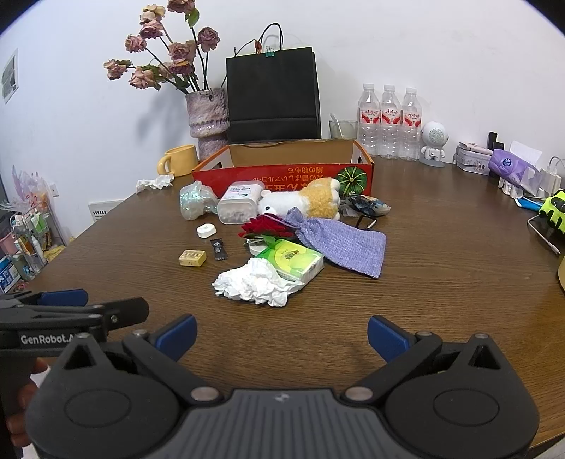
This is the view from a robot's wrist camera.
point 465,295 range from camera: 9.6 inches
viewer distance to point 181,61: 19.8 inches
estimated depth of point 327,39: 22.4 inches
